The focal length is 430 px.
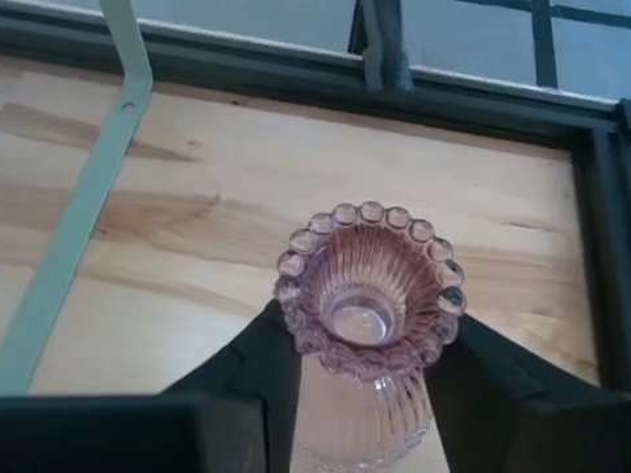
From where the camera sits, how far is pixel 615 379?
169 mm

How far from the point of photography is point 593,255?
0.195 meters

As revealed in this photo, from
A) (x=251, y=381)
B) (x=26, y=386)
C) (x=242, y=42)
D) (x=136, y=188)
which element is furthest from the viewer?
(x=242, y=42)

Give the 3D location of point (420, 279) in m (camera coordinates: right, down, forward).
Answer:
(0.021, 0.009, 0.087)

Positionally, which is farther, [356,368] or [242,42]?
[242,42]

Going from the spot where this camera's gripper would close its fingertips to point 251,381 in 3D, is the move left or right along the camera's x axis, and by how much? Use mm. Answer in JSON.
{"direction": "left", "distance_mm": 22}

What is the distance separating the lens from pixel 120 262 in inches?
7.34

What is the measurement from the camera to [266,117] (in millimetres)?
224

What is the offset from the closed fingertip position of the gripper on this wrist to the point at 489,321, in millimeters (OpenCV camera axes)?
(63, 17, 73)

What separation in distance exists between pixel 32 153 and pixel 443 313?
21.4 cm

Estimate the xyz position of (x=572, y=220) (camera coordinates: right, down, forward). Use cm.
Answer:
(12.5, -0.8, 20.6)

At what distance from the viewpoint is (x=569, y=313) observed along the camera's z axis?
18.5 centimetres

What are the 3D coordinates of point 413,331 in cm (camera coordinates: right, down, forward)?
(1.9, 1.9, 8.4)

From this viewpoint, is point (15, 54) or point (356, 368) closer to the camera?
point (356, 368)

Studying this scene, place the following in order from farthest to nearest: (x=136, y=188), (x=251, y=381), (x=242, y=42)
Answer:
(x=242, y=42) > (x=136, y=188) > (x=251, y=381)

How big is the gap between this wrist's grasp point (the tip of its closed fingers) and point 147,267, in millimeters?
115

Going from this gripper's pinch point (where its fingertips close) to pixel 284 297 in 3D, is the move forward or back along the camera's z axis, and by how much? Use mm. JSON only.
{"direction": "back", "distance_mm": 26}

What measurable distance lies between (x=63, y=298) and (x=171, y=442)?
16.9cm

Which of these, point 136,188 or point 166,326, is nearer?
point 166,326

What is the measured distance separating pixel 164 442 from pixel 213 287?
150 millimetres

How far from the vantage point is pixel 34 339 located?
0.171 m

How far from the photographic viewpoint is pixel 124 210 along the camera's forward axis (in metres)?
0.198

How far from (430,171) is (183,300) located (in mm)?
132

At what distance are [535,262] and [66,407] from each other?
201mm

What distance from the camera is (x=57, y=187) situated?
20.1 cm

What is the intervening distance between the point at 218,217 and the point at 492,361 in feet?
0.496

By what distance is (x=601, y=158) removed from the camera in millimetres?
202
